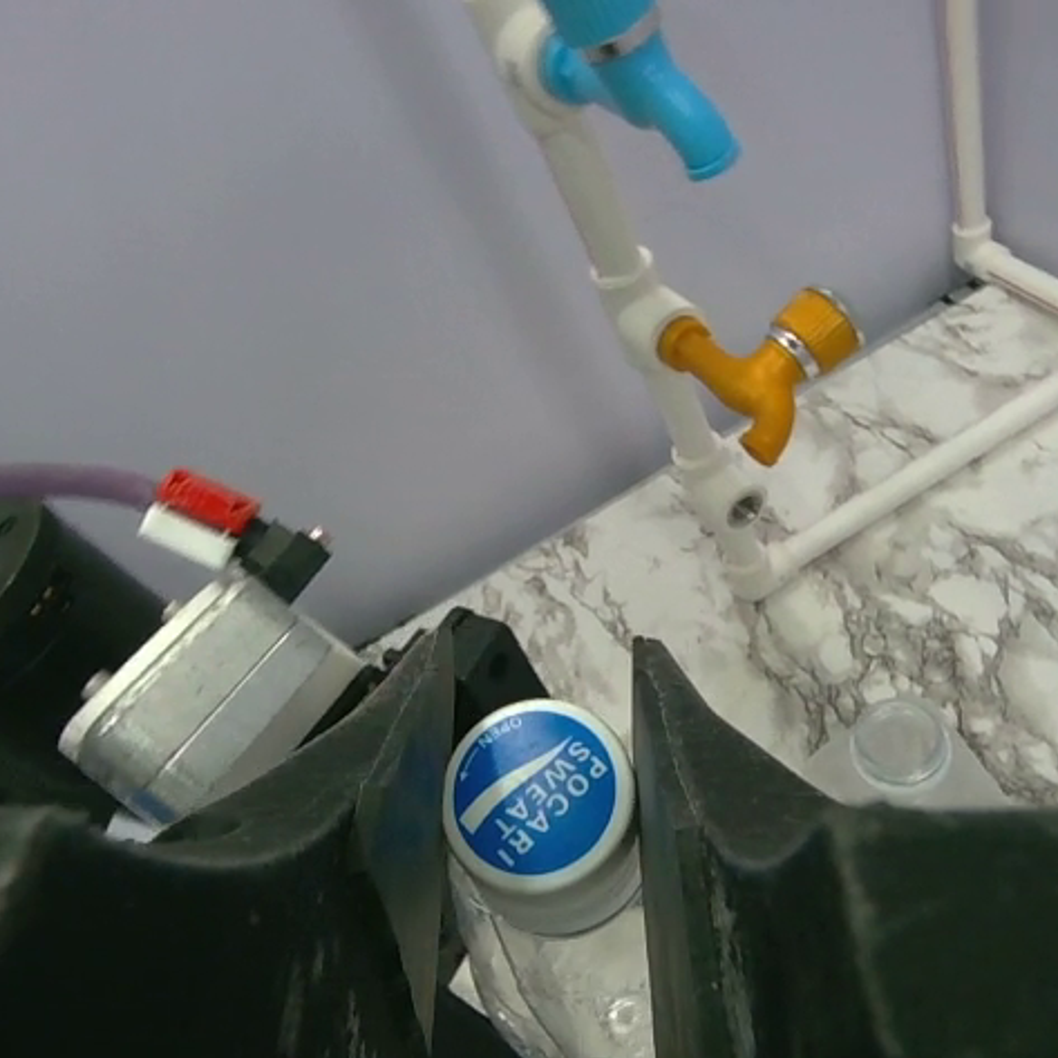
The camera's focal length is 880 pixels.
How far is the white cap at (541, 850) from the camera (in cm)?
11.7
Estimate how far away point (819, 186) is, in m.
0.727
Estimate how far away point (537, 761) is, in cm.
12.1
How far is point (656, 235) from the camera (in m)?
0.697
